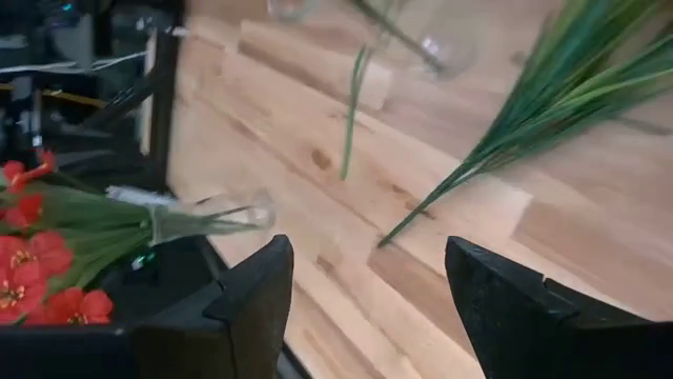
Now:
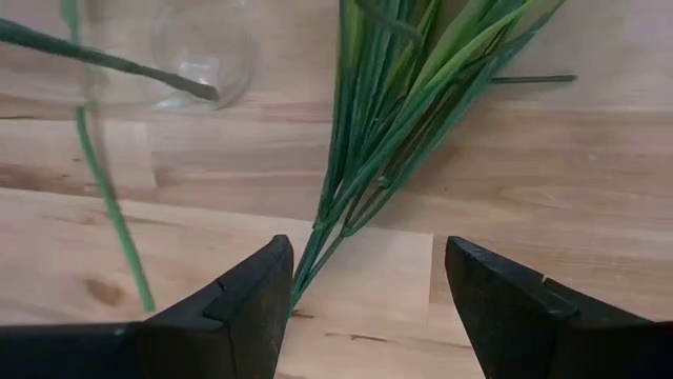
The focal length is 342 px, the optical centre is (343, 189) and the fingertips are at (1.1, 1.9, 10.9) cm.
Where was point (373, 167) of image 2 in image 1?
[514, 140]
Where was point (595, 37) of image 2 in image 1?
out of view
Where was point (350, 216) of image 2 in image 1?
[485, 164]
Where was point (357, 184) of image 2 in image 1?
[499, 146]
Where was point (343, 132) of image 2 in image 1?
[504, 115]
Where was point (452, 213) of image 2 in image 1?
[549, 187]
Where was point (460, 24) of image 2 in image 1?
[605, 75]
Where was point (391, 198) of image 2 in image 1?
[513, 162]
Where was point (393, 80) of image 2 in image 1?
[548, 95]
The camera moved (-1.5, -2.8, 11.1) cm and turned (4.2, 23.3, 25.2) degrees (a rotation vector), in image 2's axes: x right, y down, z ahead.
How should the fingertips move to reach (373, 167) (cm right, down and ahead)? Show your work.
Same point in image 1: (514, 140)
Lens distortion: small
With the camera's turn undone = (514, 140) rotated by (-4.2, -23.3, -25.2) degrees = (338, 136)
Disparity in x = 338 - 373 = -35 px
Pixels from centre = 338 - 343 = -5 px
Depth = (focal length * move right - pixels from centre * move ahead) / disparity = (342 * (-1.5) - (-5) * 11.1) / (-35) = (-513 - (-55.5)) / (-35) = -457.5 / (-35) = 13.1 cm
Right of the camera = (x - centre x) * depth / focal length = (373 - 343) * 13.1 / 342 = 1.1 cm
Down from the camera = (y - centre y) * depth / focal length = (167 - 189) * 13.1 / 342 = -0.8 cm
Offset = (right, down, depth) - fingertips = (1.1, -0.8, 13.1) - (1.1, 1.9, 10.9) = (0.0, -2.7, 2.2) cm
Would the fingertips close on that exact spot? no
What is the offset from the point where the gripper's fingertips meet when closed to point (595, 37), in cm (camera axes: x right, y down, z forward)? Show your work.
Same point in image 1: out of view, so can't triangulate
Estimated depth ~ 10.5 cm
Right of the camera ~ 7.9 cm
Down from the camera ~ -4.7 cm
Offset = (right, down, depth) - fingertips = (7.9, -4.7, 10.5) - (1.1, 1.9, 10.9) = (6.8, -6.6, -0.4) cm
Would the fingertips close on that exact spot? no
